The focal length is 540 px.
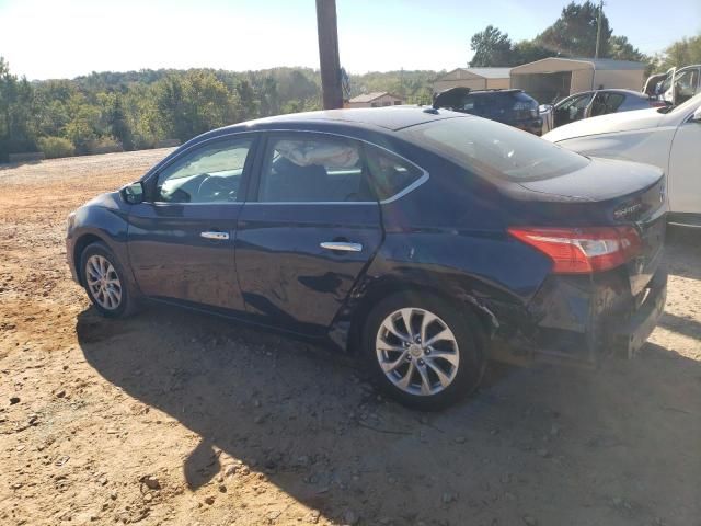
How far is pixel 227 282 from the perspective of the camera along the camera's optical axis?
377 centimetres

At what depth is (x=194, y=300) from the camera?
13.3ft

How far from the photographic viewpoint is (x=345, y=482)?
263 centimetres

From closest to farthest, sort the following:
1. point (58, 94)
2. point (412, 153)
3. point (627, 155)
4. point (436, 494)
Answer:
point (436, 494)
point (412, 153)
point (627, 155)
point (58, 94)

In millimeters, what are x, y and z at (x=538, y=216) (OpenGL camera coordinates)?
(902, 223, -2615)

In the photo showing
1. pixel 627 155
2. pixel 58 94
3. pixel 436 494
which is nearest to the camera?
pixel 436 494

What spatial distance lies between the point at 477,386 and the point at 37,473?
7.80 ft

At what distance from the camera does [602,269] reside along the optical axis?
8.42 ft

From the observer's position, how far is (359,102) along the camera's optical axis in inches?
1690

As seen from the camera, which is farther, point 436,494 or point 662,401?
point 662,401

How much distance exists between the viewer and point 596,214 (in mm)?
2584

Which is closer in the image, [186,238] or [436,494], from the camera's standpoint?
[436,494]

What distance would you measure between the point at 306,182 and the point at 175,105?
5663cm

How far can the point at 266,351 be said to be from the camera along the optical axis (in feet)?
13.3

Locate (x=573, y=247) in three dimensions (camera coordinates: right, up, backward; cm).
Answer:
(104, 7, -254)

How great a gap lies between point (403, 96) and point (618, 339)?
251 feet

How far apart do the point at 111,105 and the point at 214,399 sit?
55804 millimetres

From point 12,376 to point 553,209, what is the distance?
3805mm

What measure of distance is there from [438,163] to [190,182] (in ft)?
6.83

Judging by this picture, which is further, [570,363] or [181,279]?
[181,279]

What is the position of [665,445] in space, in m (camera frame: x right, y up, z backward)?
(1.57, -0.91, -2.72)

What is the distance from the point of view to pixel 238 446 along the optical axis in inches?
117

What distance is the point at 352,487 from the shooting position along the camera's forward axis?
2.60m
